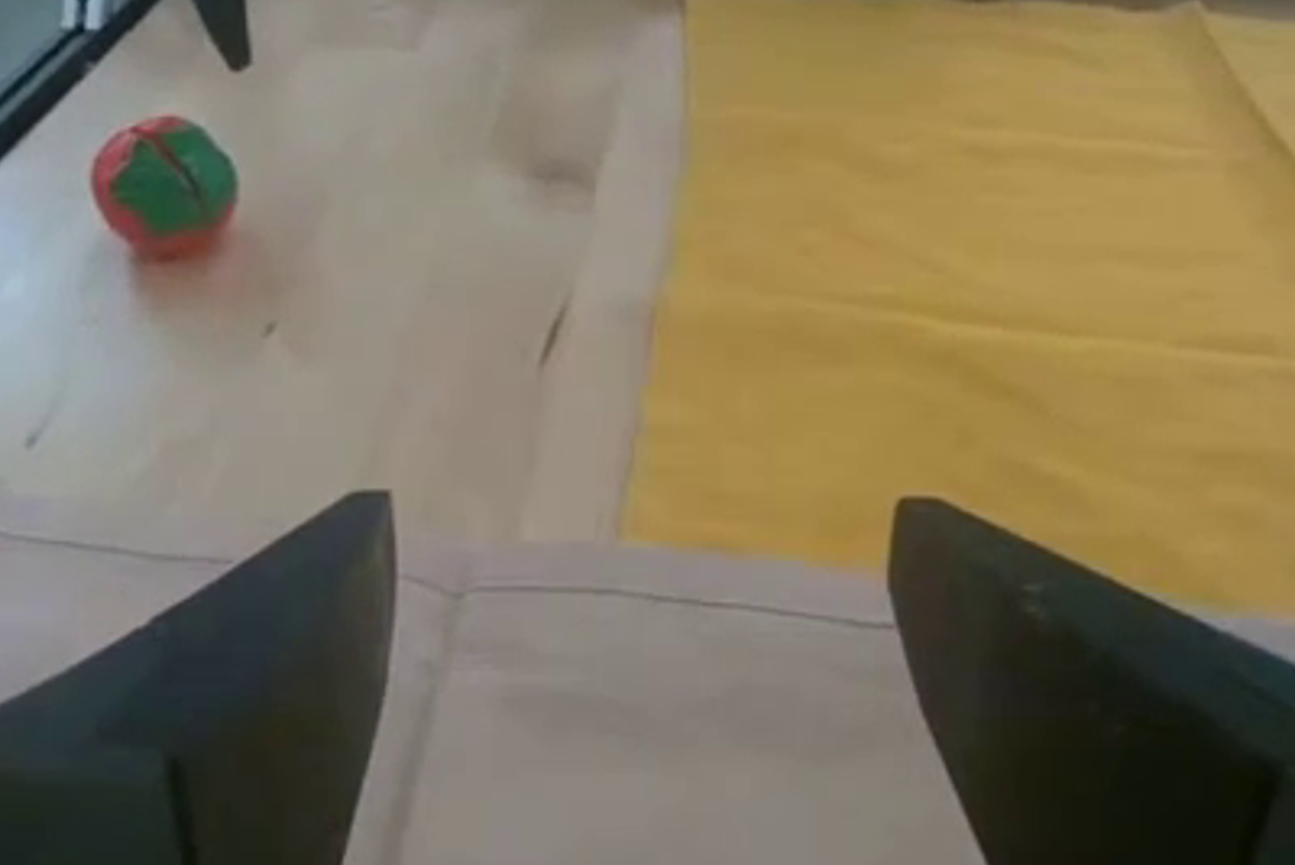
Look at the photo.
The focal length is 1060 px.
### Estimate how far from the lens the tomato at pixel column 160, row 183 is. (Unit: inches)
13.0

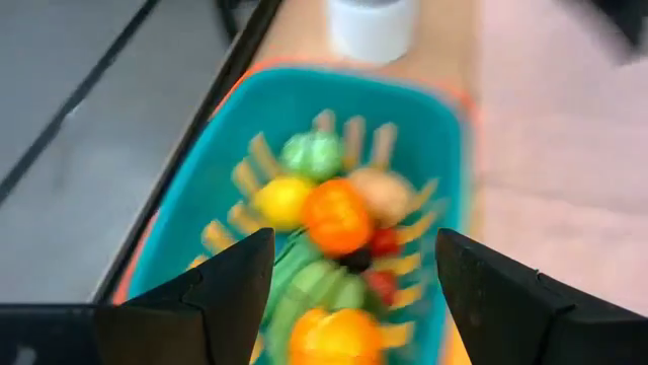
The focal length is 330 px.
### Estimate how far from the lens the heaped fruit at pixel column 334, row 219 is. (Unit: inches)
8.3

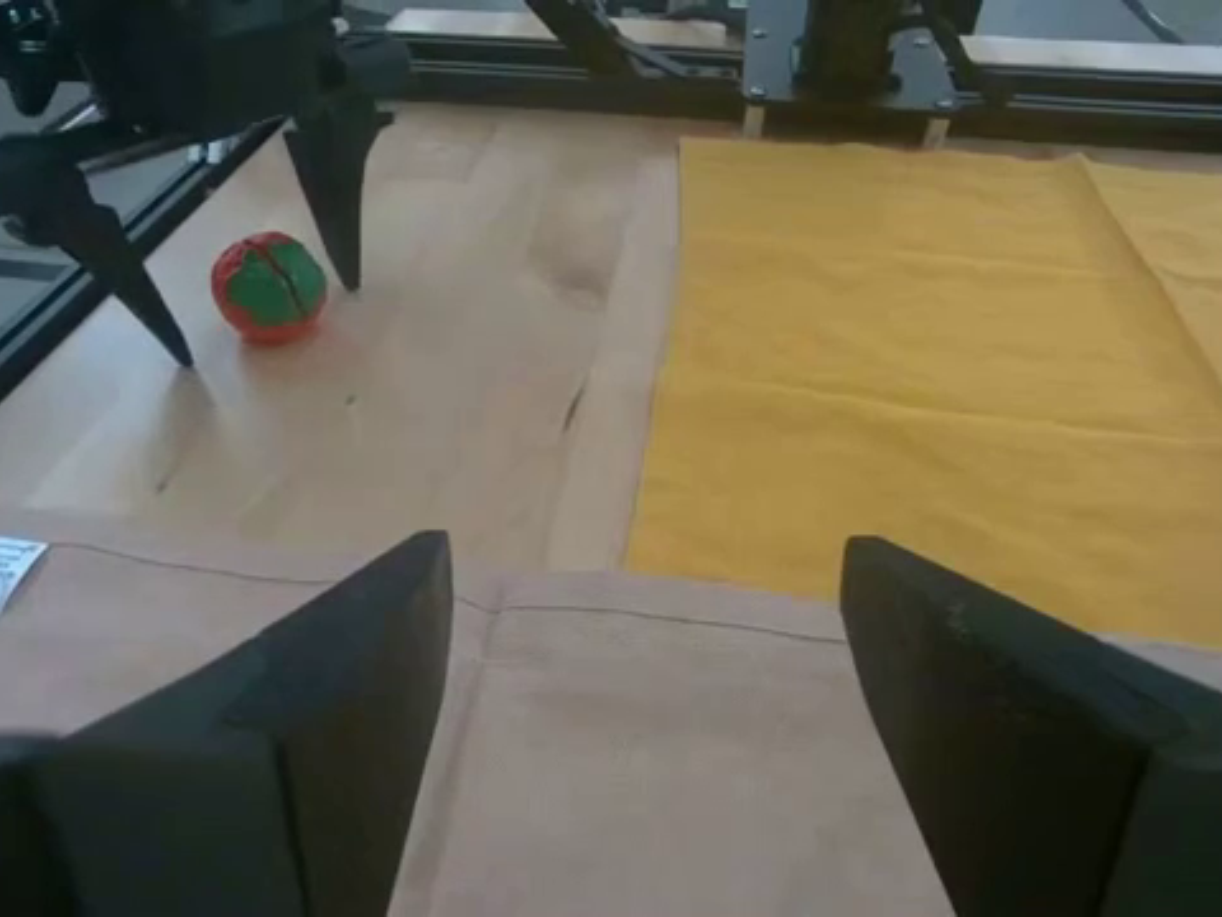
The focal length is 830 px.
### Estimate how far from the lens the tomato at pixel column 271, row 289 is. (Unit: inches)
13.0

